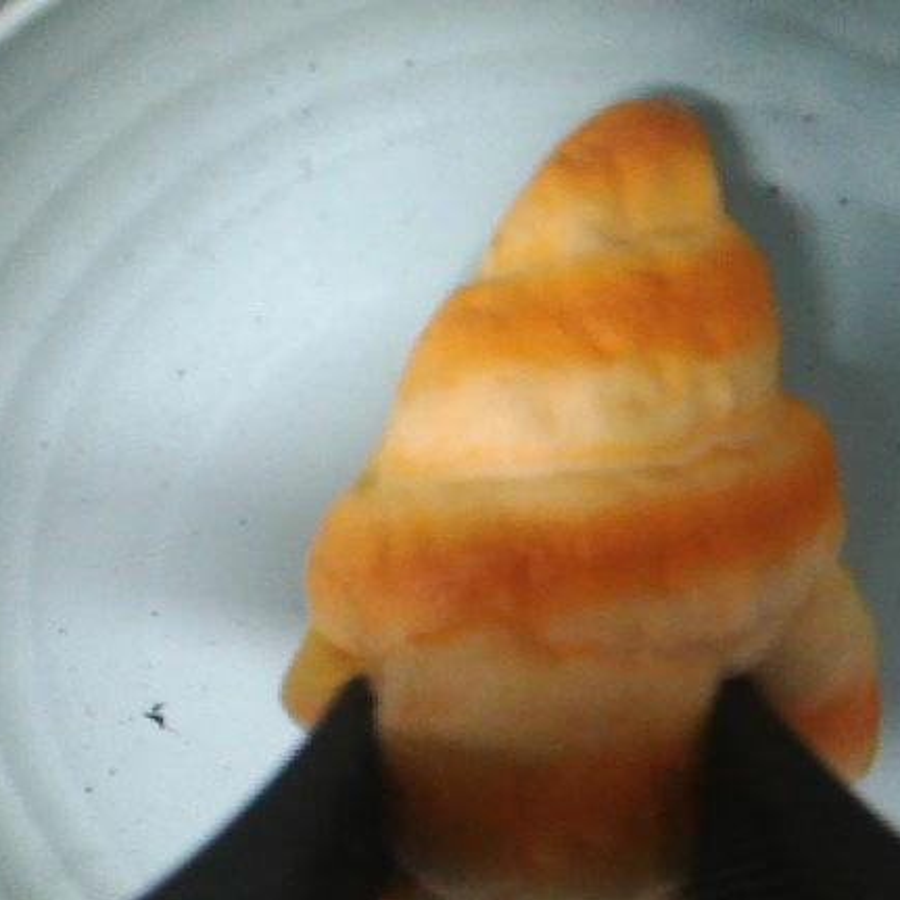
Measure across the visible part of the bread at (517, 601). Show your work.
Actual size ≈ 7.0 cm
Edge pixels: (287, 679), (839, 492)
Size in the image = √((839 − 287)² + (679 − 492)²) = 583 px
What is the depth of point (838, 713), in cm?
12.4
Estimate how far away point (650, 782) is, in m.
0.11
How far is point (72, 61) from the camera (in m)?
0.11
